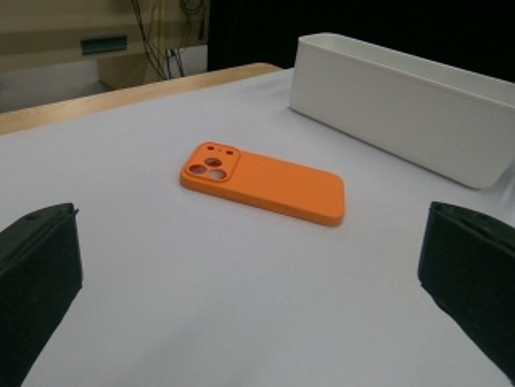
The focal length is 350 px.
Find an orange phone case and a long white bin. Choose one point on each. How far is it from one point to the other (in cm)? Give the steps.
Orange phone case: at (284, 187), depth ≈ 32.2 cm
Long white bin: at (449, 116), depth ≈ 36.0 cm
Offset in the image plane ≈ 19.5 cm
Depth offset = 36.0 - 32.2 = 3.8 cm
Total distance = √(offset in the image plane² + depth offset²) = √(19.5² + 3.8²) = 19.9 cm
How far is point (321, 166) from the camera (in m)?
0.381
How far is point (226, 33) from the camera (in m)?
1.417
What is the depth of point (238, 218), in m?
0.297
